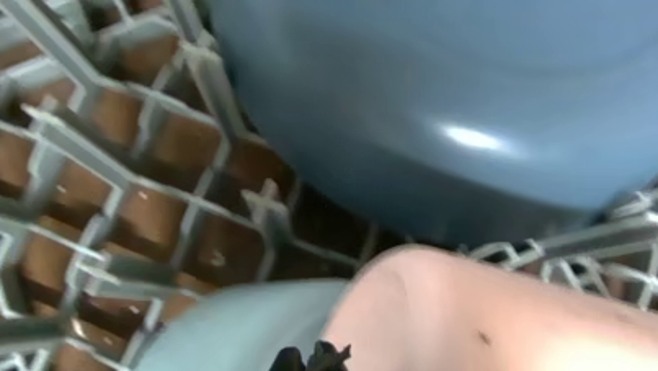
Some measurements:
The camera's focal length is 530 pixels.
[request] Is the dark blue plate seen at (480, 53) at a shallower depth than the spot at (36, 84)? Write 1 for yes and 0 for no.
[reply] 1
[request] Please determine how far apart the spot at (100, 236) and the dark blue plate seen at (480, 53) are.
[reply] 172 millimeters
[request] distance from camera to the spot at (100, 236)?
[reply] 227 millimeters
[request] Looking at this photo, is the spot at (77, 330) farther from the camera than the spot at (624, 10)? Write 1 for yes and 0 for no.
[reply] 1
